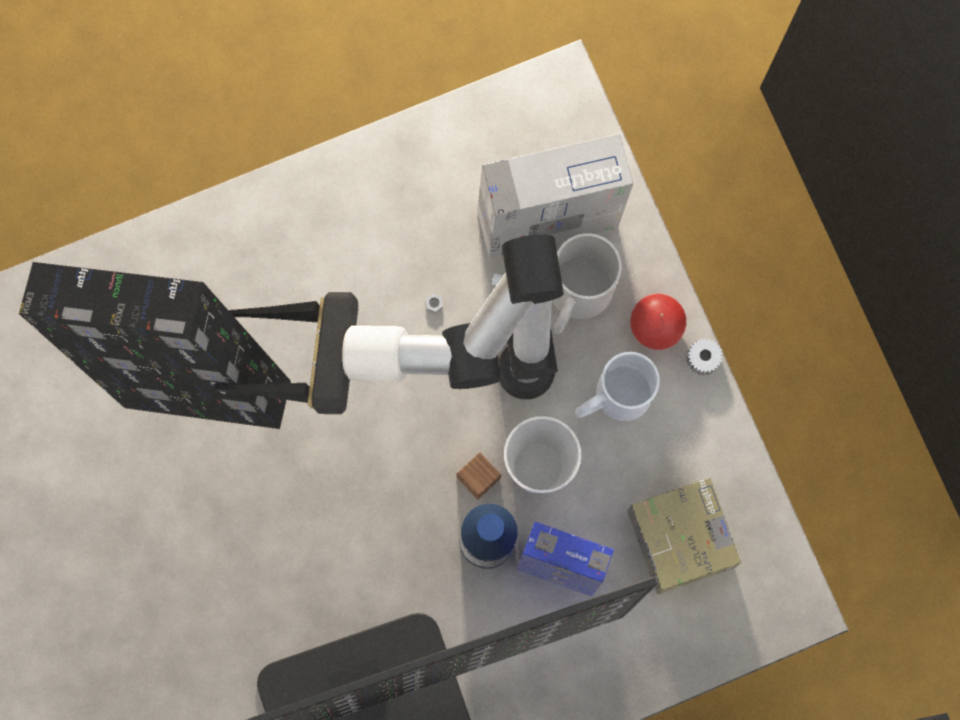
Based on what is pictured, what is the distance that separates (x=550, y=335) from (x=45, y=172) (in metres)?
1.129

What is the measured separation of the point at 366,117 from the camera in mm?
3539

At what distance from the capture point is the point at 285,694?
2.724m

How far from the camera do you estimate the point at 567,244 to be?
2739mm

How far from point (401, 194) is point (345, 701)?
716 mm

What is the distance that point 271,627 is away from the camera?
2748 millimetres

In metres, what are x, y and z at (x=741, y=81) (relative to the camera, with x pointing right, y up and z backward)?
(0.393, 0.418, -3.567)

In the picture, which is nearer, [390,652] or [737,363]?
[390,652]

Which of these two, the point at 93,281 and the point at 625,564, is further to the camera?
the point at 625,564

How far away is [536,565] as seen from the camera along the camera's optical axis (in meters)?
2.664

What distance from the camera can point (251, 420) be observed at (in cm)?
253.3

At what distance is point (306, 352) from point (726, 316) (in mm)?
892

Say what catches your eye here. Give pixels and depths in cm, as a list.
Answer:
- cube (478, 476): 275.1 cm
- gear (708, 350): 280.4 cm

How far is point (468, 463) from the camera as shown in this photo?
9.035 ft

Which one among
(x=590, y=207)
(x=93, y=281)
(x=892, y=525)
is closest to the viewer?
(x=93, y=281)

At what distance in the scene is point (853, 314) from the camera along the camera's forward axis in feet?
11.492

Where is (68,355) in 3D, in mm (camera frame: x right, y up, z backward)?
(-421, 5, -2429)

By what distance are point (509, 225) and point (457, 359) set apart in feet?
1.298
